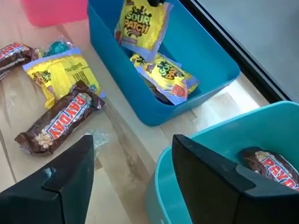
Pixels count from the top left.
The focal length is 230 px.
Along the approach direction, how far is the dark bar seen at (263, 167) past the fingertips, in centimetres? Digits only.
12.5
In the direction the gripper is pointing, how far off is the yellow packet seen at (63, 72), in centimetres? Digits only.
19.3
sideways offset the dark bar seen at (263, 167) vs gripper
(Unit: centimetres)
right: 15.5
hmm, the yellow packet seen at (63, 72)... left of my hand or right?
left
